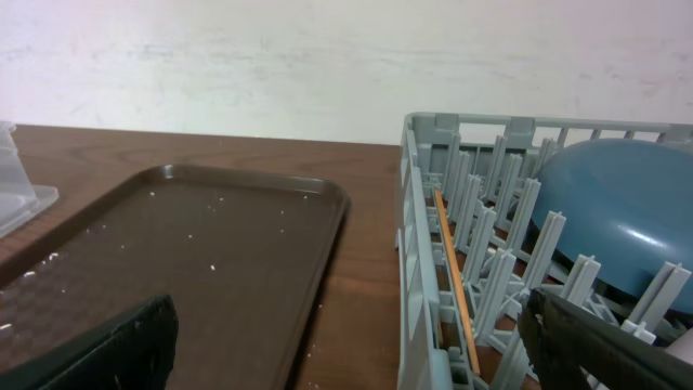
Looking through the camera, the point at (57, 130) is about 66.0cm away.
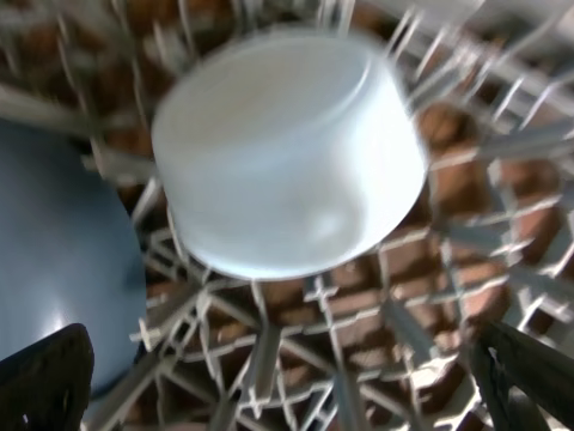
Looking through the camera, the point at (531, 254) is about 23.7cm away.
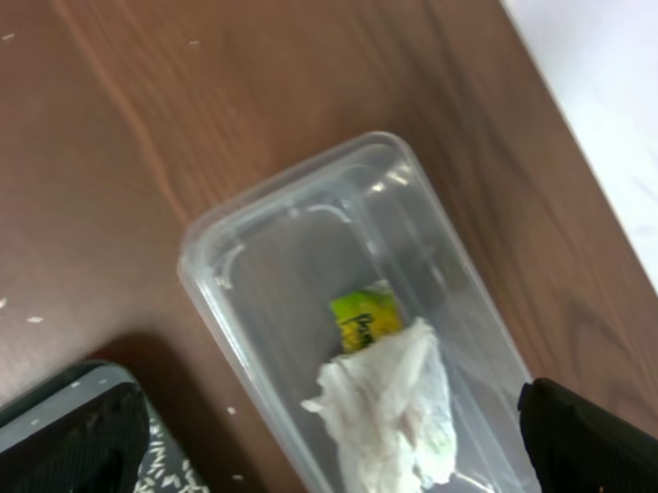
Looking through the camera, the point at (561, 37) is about 39.2cm away.
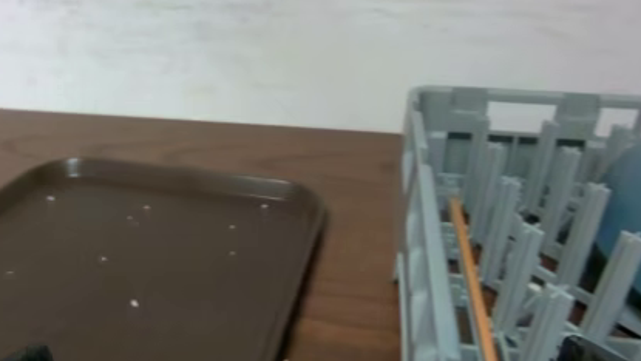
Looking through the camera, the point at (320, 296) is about 35.9cm away.
